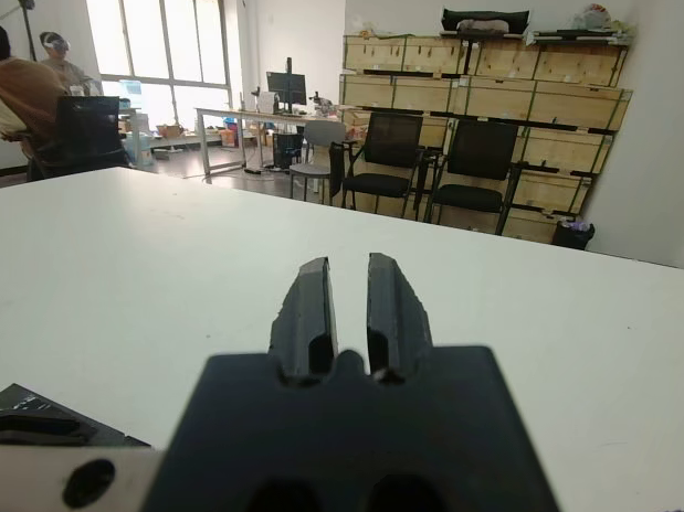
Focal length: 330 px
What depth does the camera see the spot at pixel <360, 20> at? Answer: 2.89m
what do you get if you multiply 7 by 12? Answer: 7 times 12 is 84.
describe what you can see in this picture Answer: a dark two-fingered gripper is held over a big, mostly bare white table in a bright room. behind the table there are some empty chairs, a desk with a monitor, and wooden crates stacked against the wall. a couple of people are over on the left near a large window.
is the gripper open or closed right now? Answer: slightly open
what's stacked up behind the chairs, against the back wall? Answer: those are big light-coloured wooden crates.
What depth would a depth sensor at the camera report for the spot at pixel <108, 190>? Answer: 0.69m
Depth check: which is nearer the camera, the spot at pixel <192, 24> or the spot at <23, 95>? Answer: the spot at <23, 95>
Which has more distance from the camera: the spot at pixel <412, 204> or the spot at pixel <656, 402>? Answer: the spot at pixel <412, 204>
